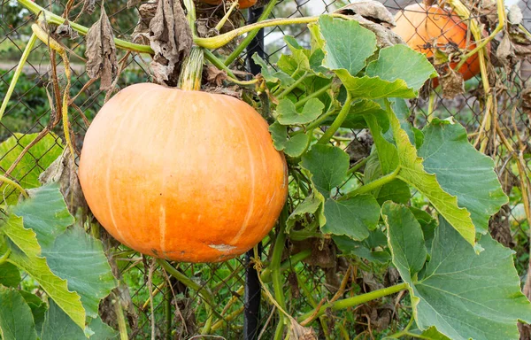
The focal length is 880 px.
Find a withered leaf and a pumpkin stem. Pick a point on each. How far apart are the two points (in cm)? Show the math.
Withered leaf: at (101, 51), depth ≈ 125.6 cm
Pumpkin stem: at (192, 70), depth ≈ 131.3 cm
Gap across the image ≈ 12.7 cm
Depth gap = 131.3 - 125.6 = 5.7 cm
Total distance = sqrt(gap across the image^2 + depth gap^2) = sqrt(12.7^2 + 5.7^2) = 13.9 cm
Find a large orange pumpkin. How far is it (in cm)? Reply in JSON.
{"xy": [181, 173], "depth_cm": 120.7}
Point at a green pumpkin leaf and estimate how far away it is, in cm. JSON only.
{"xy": [429, 182], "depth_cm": 121.0}
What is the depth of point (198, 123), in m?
1.231
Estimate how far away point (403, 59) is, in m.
1.278
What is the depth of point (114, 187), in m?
1.230
